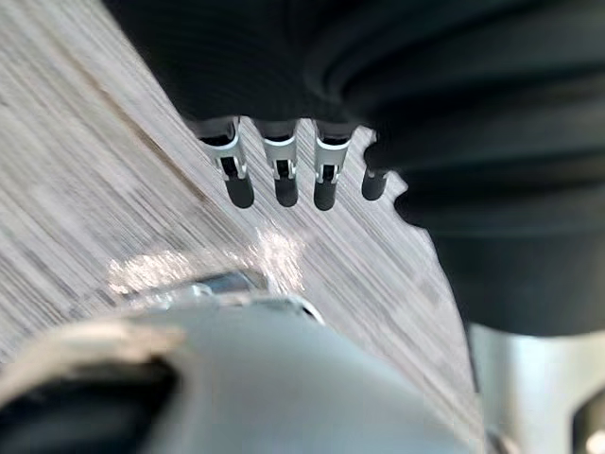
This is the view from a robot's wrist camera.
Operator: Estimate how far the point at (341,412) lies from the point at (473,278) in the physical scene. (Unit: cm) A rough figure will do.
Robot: 7
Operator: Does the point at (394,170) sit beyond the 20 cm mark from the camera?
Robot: no
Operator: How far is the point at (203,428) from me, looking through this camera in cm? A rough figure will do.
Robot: 9
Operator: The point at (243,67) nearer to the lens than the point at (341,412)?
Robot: yes
